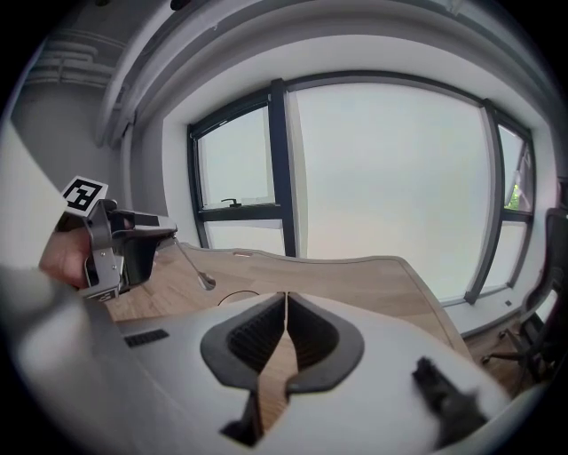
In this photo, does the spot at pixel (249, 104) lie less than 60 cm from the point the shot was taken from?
no
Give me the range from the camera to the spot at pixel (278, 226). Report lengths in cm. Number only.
95.5
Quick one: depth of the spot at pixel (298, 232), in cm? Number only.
89.1
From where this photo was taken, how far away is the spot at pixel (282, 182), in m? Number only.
0.787
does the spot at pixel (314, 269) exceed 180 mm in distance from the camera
yes
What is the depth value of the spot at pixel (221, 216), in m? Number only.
1.091
